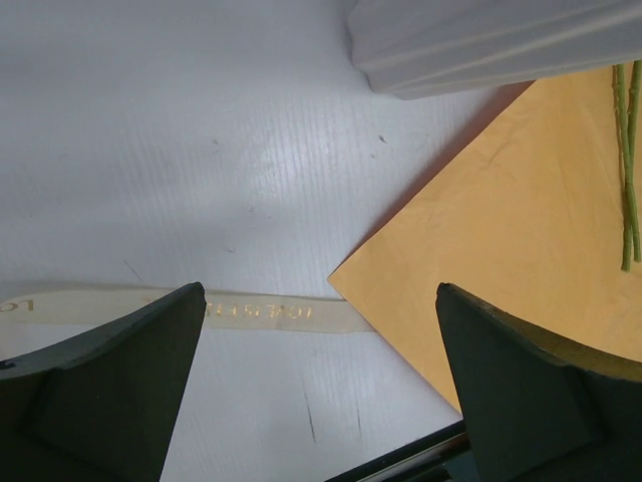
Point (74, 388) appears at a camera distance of 2.9 in.
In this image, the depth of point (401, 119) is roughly 10.6 in.
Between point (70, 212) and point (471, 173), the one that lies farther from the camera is point (471, 173).
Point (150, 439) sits 4.1 in from the camera.
